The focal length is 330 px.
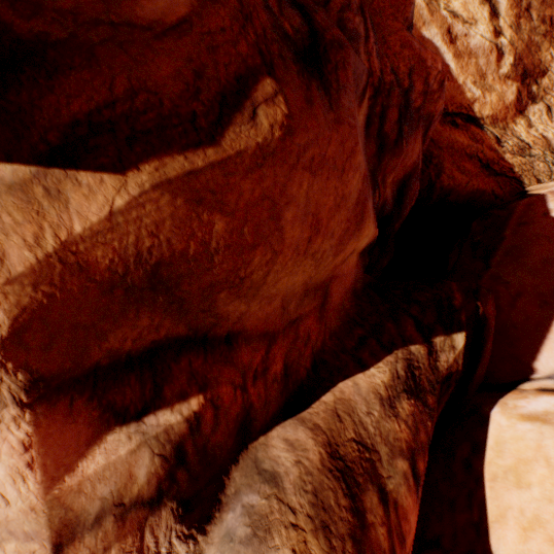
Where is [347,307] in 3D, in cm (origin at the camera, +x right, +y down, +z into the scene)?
(86, 36, 413)

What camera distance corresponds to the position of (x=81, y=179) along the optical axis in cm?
206

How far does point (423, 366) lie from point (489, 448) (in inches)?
57.1

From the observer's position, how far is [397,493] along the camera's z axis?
2.62m

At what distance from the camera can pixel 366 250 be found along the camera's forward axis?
4862 mm

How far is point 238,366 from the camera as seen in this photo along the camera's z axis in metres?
2.67

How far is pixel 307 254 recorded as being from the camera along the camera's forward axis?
9.83 feet

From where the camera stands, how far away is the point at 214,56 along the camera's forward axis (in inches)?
89.0

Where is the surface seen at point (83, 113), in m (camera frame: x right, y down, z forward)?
(-1.30, -1.10, 2.10)

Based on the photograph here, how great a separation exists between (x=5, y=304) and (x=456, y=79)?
11536 millimetres

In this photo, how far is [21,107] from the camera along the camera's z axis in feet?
6.77

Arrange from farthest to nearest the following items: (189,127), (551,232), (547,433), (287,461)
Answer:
(551,232), (547,433), (287,461), (189,127)

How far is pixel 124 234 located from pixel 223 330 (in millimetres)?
1113

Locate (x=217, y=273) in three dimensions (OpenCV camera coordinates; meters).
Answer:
(-0.44, -0.03, 2.43)

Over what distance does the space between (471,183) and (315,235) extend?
332 inches

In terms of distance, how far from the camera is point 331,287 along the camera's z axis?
377cm

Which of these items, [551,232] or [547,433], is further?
[551,232]

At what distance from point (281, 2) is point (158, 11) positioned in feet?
4.02

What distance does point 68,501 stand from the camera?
1754 millimetres

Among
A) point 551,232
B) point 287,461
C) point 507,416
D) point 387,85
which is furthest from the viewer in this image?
point 551,232

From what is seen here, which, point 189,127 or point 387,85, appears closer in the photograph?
point 189,127

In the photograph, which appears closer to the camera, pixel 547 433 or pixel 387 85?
pixel 547 433

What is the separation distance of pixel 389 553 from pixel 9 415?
95.2 inches
